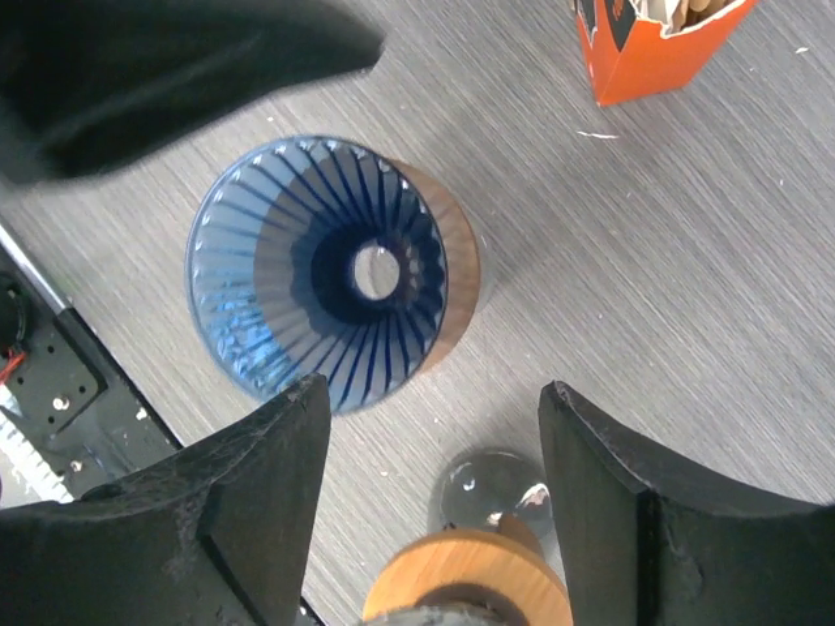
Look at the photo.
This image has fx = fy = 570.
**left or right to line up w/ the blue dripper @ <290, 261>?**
left

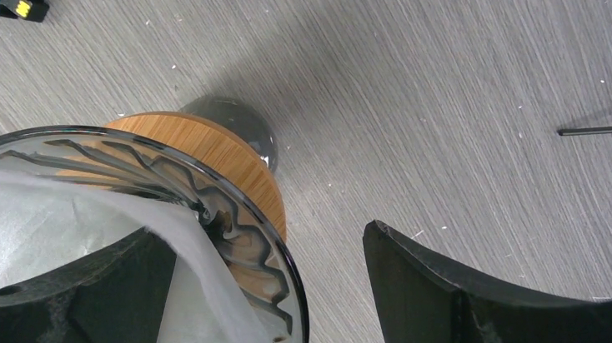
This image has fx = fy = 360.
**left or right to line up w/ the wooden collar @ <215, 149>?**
left

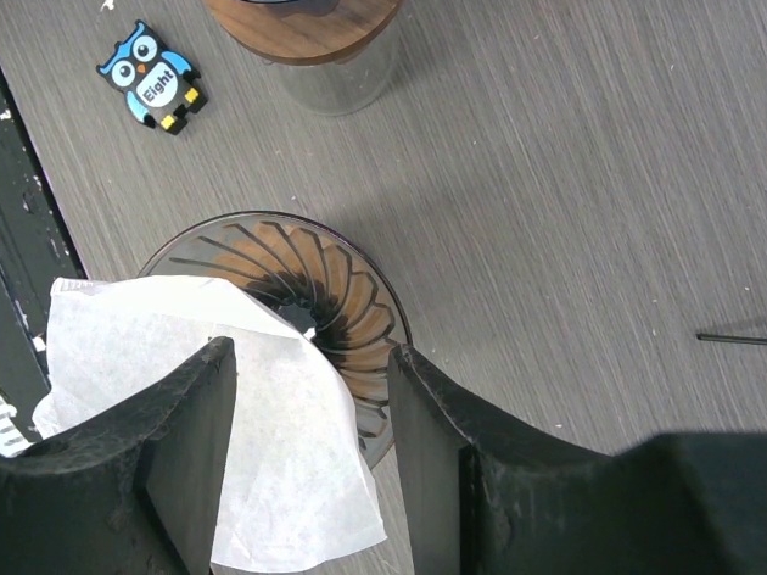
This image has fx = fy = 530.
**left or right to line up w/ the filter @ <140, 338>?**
left

